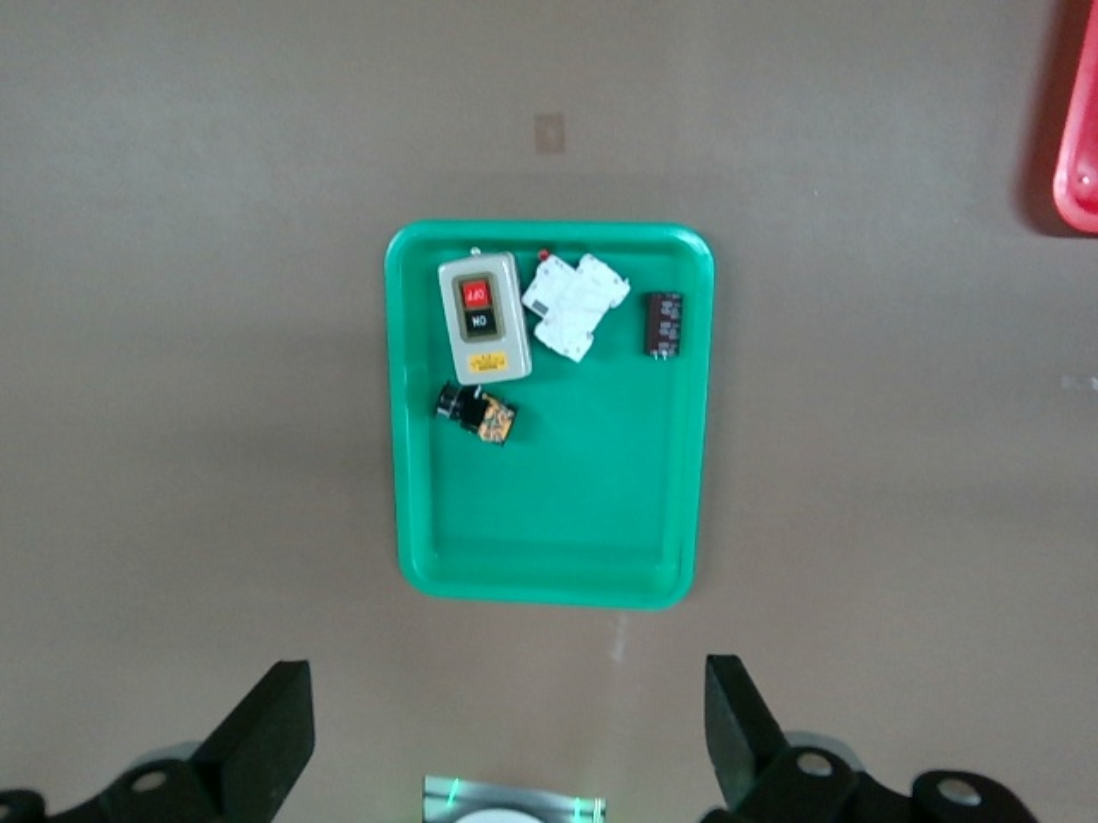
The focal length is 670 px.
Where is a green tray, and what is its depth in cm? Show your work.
Location: (549, 564)
Edges: (541, 602), (551, 221)
Apparent span = √((551 - 541)² + (602 - 221)²) = 381 px
Real span ≈ 33.1 cm
Depth = focal length · real span / apparent span = 670 · 33.1 / 381 = 58.2 cm
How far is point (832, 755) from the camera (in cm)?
10.6
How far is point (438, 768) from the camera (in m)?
0.70
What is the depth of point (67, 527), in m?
0.66
